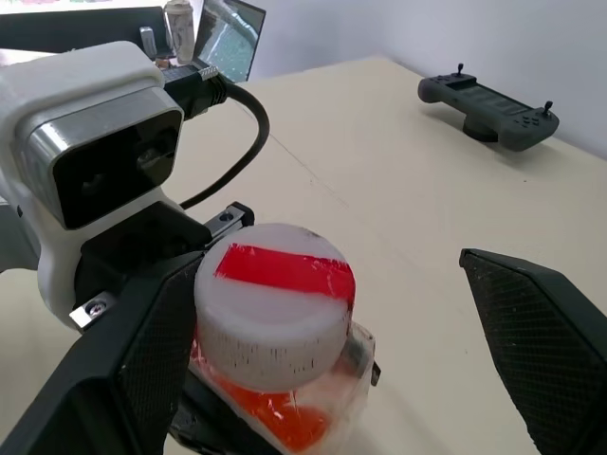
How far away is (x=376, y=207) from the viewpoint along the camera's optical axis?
1.408 feet

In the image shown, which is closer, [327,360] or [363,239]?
[327,360]

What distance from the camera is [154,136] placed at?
115 millimetres

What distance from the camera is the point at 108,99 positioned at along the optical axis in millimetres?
102

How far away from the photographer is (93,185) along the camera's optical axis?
11.0 cm

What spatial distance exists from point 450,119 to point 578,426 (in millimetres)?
617

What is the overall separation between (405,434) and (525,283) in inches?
8.27

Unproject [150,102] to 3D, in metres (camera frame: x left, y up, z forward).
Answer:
(0.043, 0.036, 0.108)

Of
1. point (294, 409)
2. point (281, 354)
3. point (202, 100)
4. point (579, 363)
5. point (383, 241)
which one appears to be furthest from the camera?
point (383, 241)

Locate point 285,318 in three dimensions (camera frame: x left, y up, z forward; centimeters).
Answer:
(0.3, -2.0, 8.3)

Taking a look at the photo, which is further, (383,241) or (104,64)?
(383,241)

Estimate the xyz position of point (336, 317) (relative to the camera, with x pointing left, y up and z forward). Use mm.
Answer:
(-8, -21, 86)

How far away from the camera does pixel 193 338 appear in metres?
0.096

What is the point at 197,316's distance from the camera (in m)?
0.090

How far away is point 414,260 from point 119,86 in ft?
1.036

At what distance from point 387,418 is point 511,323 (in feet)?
0.671

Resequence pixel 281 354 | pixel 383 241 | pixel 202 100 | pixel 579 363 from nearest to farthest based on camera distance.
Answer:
pixel 579 363 < pixel 281 354 < pixel 202 100 < pixel 383 241

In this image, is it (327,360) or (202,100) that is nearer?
(327,360)

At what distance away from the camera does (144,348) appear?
0.063 m

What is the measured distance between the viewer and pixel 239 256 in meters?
0.097

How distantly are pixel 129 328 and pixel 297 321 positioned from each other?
0.035 metres

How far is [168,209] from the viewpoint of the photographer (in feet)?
0.490

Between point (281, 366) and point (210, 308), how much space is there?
0.068 ft
